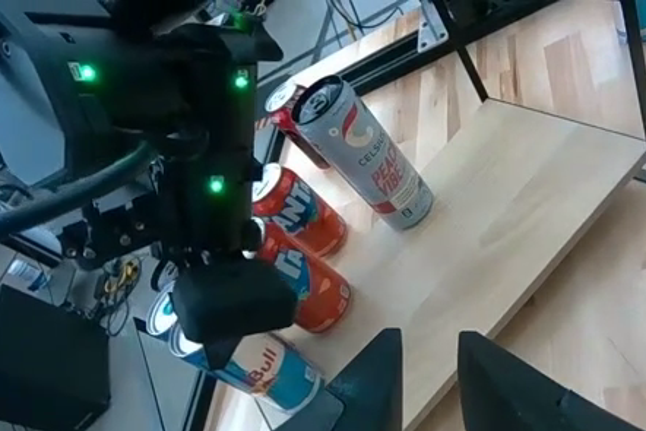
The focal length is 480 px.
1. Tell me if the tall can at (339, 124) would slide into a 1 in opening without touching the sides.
no
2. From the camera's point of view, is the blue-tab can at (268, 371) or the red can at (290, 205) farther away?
the red can
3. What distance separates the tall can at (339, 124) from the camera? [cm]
roughly 38.3 cm
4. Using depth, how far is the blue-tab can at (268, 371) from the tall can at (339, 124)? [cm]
roughly 20.5 cm
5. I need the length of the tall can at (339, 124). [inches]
roughly 6.4 in
